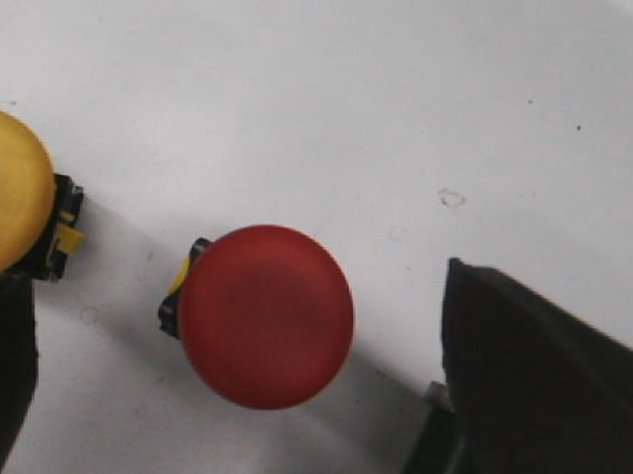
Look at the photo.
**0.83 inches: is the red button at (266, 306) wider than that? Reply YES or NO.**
YES

